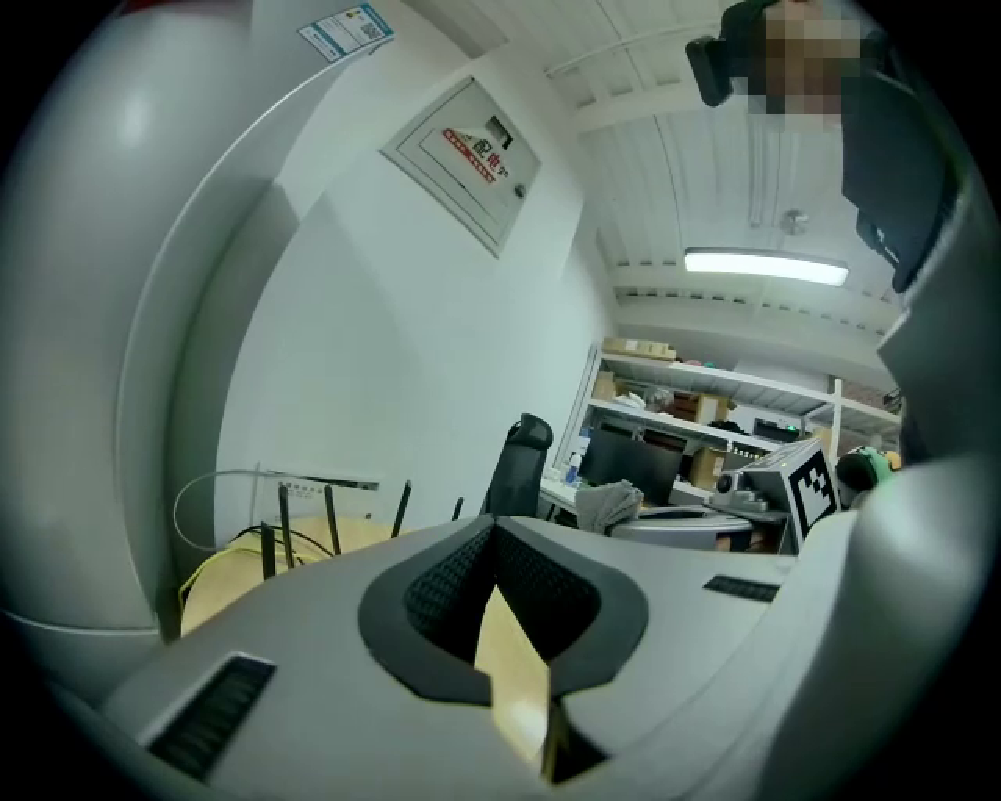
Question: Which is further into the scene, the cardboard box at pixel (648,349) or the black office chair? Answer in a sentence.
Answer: For the cardboard box at pixel (648,349) versus the black office chair, the deeper object is the cardboard box.

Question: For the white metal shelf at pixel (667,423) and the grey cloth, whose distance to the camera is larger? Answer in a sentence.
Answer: Between the grey cloth and the white metal shelf at pixel (667,423), the one that lies farther from the camera is the white metal shelf.

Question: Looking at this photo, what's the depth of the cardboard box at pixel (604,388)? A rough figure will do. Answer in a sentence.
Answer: Measured from the camera, the cardboard box at pixel (604,388) is 1899 millimetres away.

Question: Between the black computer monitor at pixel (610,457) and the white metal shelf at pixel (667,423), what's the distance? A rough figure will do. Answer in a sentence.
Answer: The distance from the black computer monitor at pixel (610,457) to the white metal shelf at pixel (667,423) is 546 millimetres.

